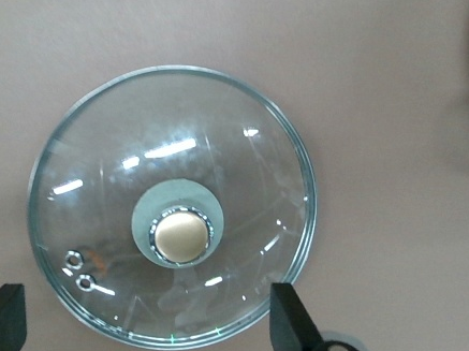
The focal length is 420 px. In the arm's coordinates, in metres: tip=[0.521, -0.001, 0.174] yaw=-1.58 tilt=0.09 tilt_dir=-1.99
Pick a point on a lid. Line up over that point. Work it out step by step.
Lid: at (173, 187)
Spot straight below the gripper: (146, 206)
Error right in the picture ~ 0.018 m
Error up in the picture ~ 0.012 m
Picture right, in the arm's axes = (cos(yaw), sin(yaw)) = (cos(-1.58), sin(-1.58)) = (-0.009, -1.000)
Picture up, in the arm's axes = (-sin(yaw), cos(yaw)) = (1.000, -0.009)
Move = error right * picture right + error up * picture up = 0.018 * (-0.009, -1.000) + 0.012 * (1.000, -0.009) = (0.012, -0.018) m
New position = tip + move = (0.521, -0.001) + (0.012, -0.018) = (0.533, -0.019) m
Distance to move = sqrt(0.012**2 + (-0.018)**2) = 0.022 m
Lined up before moving (within 0.02 m)? 0.022 >= 0.02, so no
